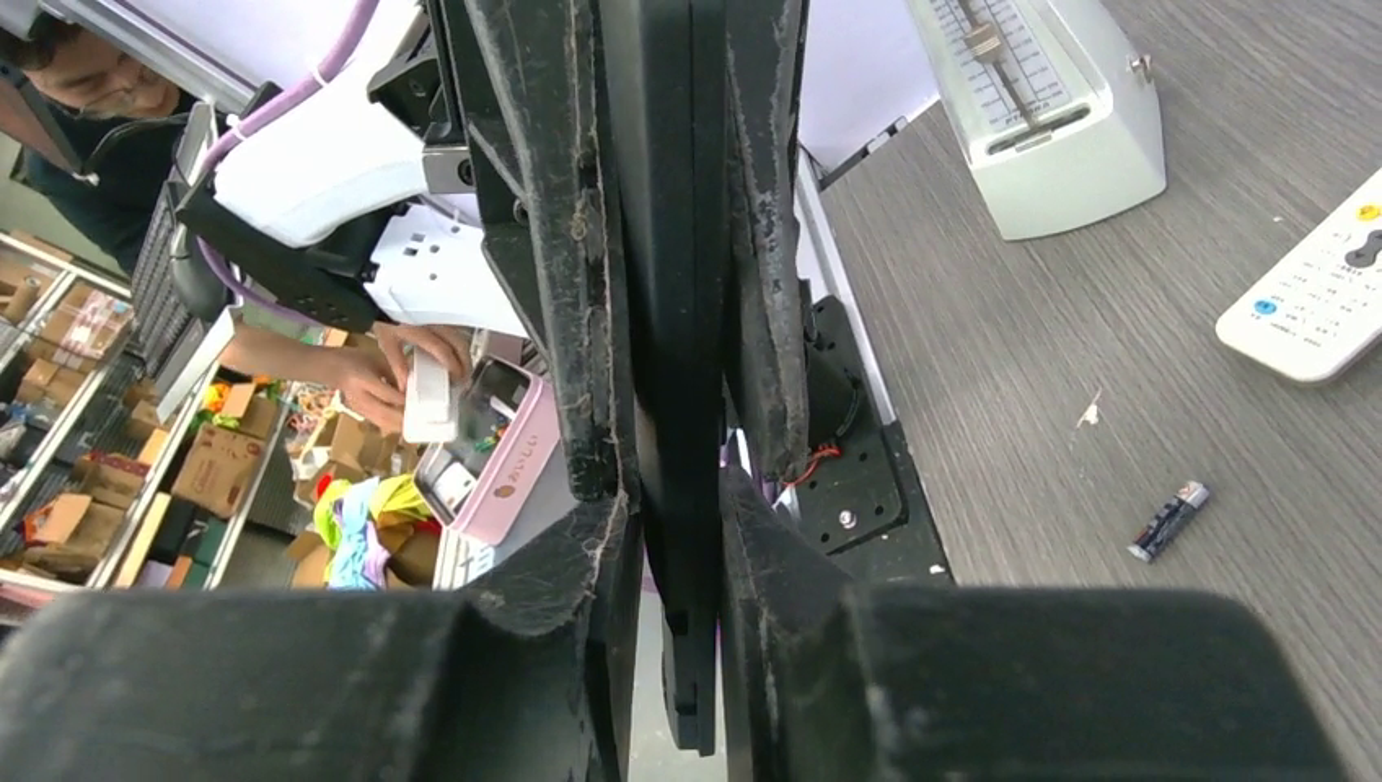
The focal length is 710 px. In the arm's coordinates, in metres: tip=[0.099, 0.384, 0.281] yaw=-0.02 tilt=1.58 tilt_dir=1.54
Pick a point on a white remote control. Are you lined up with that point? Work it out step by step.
White remote control: pixel (1302, 325)
Spot straight below the gripper: (1120, 730)
Error right in the image: about 0.133 m
Error up in the image: about 0.131 m
Image right, in the arm's axes = (cos(yaw), sin(yaw)) = (cos(-0.02), sin(-0.02)) = (1.000, -0.020)
Image up, in the arm's axes = (-sin(yaw), cos(yaw)) = (0.020, 1.000)
Move = error right * image right + error up * image up = 0.133 * (1.000, -0.020) + 0.131 * (0.020, 1.000) = (0.136, 0.128) m
Target = tip + move = (0.099, 0.384) + (0.136, 0.128) = (0.235, 0.512) m
Length of the move = sqrt(0.136^2 + 0.128^2) = 0.187 m
Lined up (within 0.02 m)? 0.187 >= 0.02, so no
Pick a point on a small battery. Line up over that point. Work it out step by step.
Small battery: pixel (1177, 512)
Spot straight below the gripper: (1120, 730)
Error right in the image: about 0.057 m
Error up in the image: about 0.079 m
Image right, in the arm's axes = (cos(yaw), sin(yaw)) = (cos(-0.02), sin(-0.02)) = (1.000, -0.020)
Image up, in the arm's axes = (-sin(yaw), cos(yaw)) = (0.020, 1.000)
Move = error right * image right + error up * image up = 0.057 * (1.000, -0.020) + 0.079 * (0.020, 1.000) = (0.059, 0.078) m
Target = tip + move = (0.099, 0.384) + (0.059, 0.078) = (0.158, 0.462) m
Length of the move = sqrt(0.059^2 + 0.078^2) = 0.098 m
Lined up to begin with (within 0.02 m)? 0.098 >= 0.02, so no
